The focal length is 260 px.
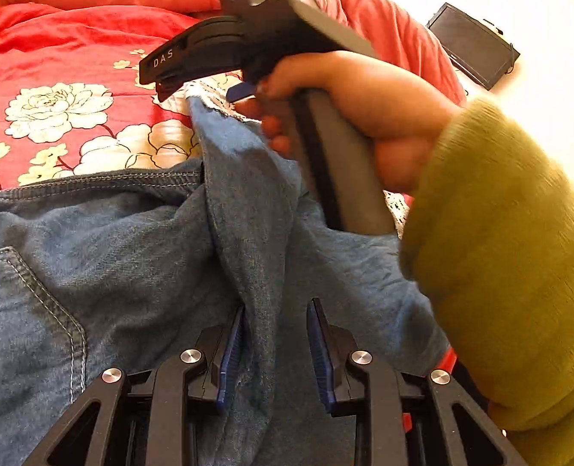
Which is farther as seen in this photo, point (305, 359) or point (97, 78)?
point (97, 78)

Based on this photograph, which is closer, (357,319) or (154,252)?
(154,252)

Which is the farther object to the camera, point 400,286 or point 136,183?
point 400,286

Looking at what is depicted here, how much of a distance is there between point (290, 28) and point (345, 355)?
0.436 ft

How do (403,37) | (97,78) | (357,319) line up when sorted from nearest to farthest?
(357,319)
(97,78)
(403,37)

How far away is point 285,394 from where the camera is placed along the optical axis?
0.107 m

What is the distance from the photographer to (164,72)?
13.7cm

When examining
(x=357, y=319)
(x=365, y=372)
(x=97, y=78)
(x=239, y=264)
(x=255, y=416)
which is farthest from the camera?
(x=97, y=78)

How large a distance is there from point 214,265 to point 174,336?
3.8 centimetres

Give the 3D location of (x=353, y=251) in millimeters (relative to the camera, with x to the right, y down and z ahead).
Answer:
(52, 14, 202)

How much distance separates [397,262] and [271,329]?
16.1 centimetres

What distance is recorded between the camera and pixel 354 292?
170 mm

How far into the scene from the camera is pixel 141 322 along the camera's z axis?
3.34 inches

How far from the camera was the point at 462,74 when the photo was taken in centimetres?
145.9

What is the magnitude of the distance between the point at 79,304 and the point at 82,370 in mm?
25

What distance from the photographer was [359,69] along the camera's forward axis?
91 mm

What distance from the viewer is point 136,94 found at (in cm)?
20.3

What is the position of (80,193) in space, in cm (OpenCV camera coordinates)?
(-10.6, -2.2, 10.5)

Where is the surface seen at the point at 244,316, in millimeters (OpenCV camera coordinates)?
(-18, 36, 109)

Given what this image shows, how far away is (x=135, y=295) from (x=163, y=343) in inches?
0.96

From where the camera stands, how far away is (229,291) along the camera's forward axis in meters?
0.121

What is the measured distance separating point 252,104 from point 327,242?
0.111m

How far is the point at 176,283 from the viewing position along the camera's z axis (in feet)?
0.324
